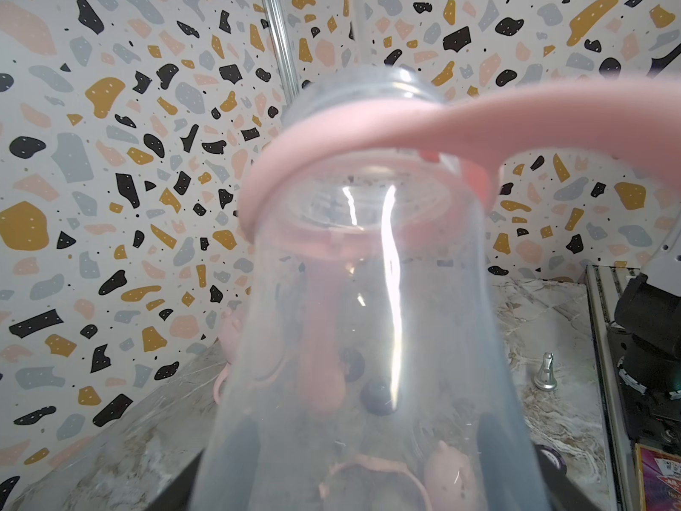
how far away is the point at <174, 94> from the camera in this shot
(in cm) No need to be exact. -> roughly 60cm
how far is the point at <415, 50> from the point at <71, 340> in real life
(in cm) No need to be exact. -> roughly 86cm
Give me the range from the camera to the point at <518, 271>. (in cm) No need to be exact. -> roughly 71cm
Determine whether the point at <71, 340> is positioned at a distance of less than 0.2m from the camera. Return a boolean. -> false
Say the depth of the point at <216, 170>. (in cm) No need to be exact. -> roughly 69cm
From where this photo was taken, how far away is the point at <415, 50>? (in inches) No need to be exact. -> roughly 26in
